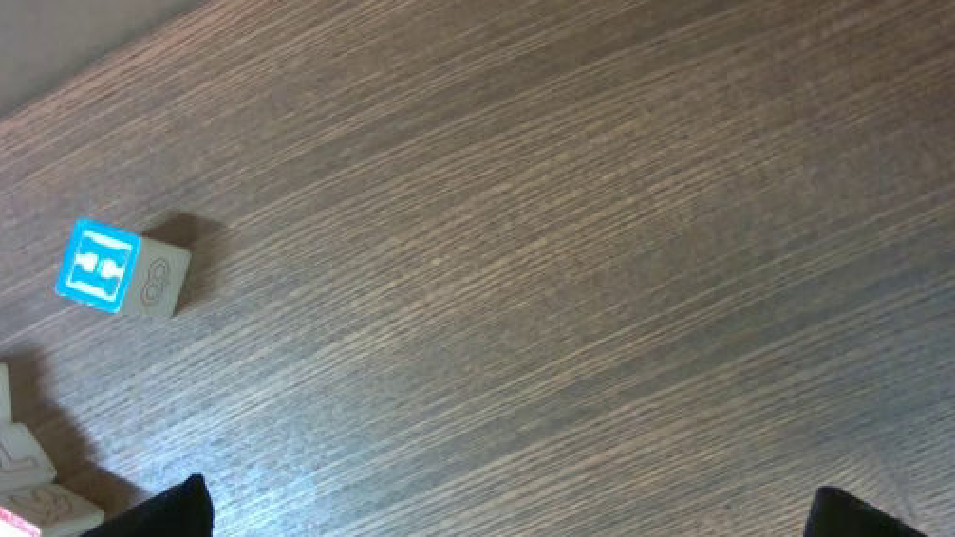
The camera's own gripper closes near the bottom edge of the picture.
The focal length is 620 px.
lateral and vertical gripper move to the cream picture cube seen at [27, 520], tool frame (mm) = 177 left, 99 down
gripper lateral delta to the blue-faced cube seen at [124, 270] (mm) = 144 left
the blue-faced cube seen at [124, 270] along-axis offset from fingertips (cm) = 14
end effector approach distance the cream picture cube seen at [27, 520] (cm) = 10
